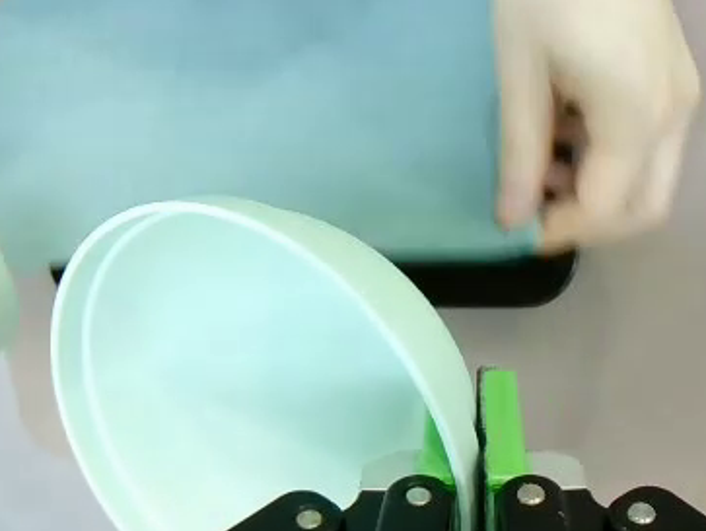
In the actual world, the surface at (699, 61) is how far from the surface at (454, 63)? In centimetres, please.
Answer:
13.7 centimetres.
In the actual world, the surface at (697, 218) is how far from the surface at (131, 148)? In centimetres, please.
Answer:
36.5 centimetres.
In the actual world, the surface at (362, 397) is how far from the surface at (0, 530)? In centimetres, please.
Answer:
210.6 centimetres.
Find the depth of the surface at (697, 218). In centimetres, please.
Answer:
35.8 centimetres.
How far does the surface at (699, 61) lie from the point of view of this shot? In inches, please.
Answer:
13.4 inches.
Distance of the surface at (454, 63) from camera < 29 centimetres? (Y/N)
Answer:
N.
